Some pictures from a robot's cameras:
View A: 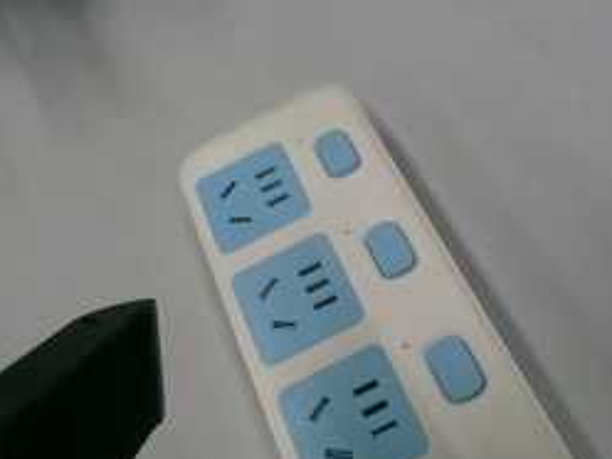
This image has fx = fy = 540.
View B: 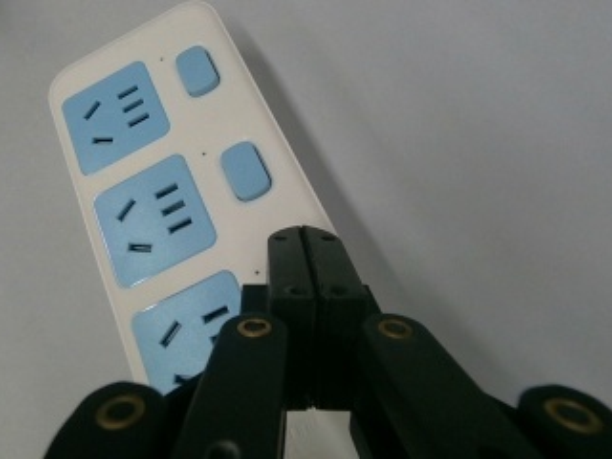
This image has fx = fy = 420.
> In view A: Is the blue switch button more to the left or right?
Right
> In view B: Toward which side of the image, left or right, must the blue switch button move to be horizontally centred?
Right
